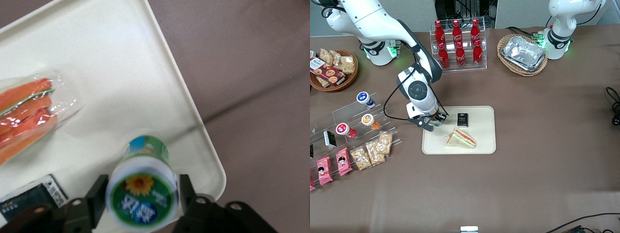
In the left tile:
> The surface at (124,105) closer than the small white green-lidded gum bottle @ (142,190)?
No.
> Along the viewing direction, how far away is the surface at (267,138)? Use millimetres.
I'd say 222 mm.
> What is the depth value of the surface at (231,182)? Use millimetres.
I'd say 232 mm.
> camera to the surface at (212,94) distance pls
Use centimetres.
Depth: 20.8 cm.
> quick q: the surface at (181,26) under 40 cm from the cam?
Yes.
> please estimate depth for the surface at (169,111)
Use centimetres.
It's roughly 20.7 cm from the lens.
